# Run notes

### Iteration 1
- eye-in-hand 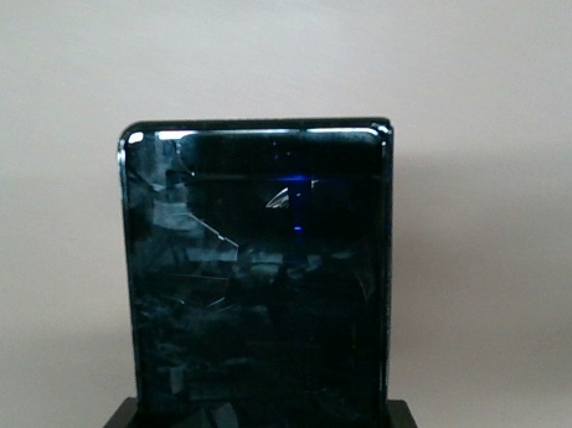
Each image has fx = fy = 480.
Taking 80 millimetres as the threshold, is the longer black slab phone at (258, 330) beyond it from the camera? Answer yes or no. yes
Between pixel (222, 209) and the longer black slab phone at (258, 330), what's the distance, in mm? 37 millimetres
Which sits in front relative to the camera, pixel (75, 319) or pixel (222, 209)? pixel (222, 209)

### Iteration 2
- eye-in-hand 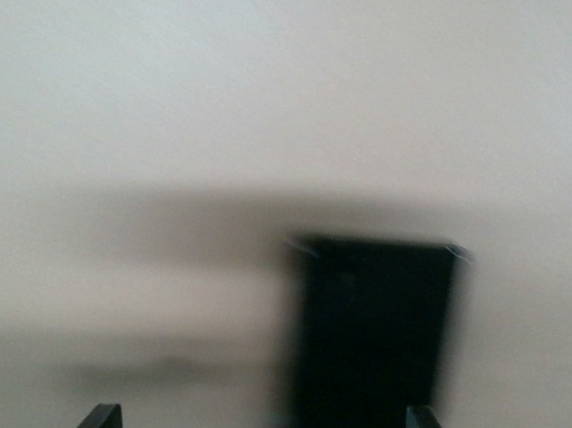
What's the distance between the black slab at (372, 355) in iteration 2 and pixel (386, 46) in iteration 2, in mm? 133 millimetres
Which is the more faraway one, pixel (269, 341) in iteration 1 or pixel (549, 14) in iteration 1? pixel (549, 14) in iteration 1

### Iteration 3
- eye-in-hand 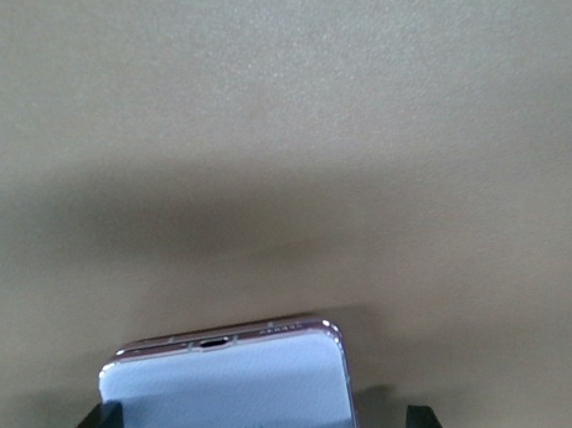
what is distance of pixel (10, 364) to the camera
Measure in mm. 156 millimetres

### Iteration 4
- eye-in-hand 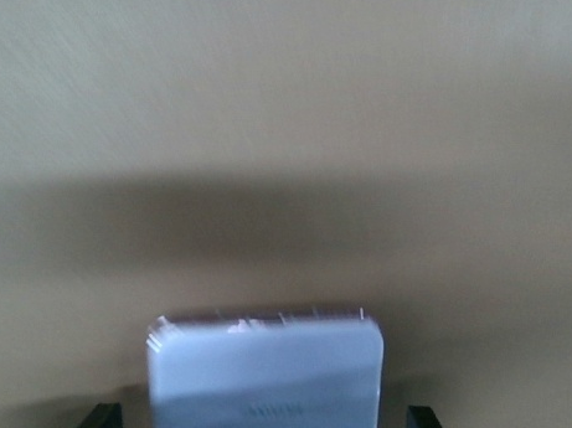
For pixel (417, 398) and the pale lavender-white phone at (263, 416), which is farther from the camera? pixel (417, 398)
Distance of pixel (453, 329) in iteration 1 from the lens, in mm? 303 millimetres
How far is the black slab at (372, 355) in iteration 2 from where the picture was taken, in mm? 215 millimetres
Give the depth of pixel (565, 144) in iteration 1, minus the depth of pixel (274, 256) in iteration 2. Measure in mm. 68 millimetres
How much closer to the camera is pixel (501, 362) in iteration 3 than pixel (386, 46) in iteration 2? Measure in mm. 35 millimetres
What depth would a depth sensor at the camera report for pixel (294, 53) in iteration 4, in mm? 157 millimetres
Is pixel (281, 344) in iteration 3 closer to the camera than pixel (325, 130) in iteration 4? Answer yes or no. yes
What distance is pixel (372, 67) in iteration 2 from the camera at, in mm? 198 millimetres
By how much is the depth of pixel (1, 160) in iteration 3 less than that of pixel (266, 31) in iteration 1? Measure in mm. 122 millimetres
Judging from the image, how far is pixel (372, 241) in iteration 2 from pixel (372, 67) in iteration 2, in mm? 72 millimetres
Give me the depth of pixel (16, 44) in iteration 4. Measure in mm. 136 millimetres
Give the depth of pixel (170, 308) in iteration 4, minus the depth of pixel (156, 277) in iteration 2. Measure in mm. -47 millimetres
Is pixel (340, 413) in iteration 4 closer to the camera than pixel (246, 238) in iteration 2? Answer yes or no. yes
